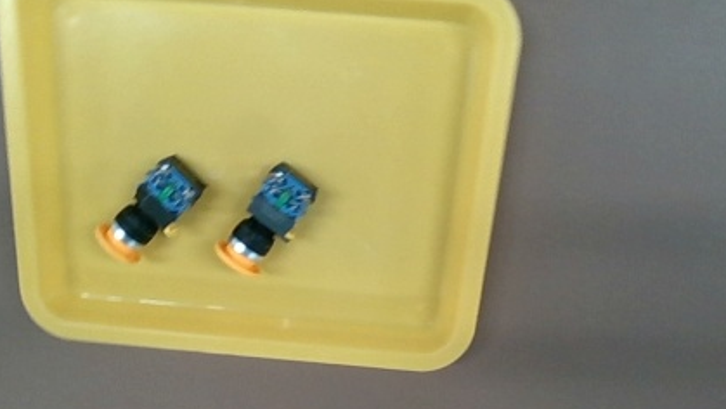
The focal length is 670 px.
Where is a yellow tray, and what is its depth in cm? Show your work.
Pixel: (356, 85)
Opposite edges: (6, 140), (499, 179)
Apparent size = sqrt((499 - 6)**2 + (179 - 140)**2) = 495 px
Actual size ~ 33.2 cm
Depth = focal length * actual size / apparent size = 670 * 33.2 / 495 = 44.9 cm
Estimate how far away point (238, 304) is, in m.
0.514
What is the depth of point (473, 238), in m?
0.457
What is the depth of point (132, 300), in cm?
51.8
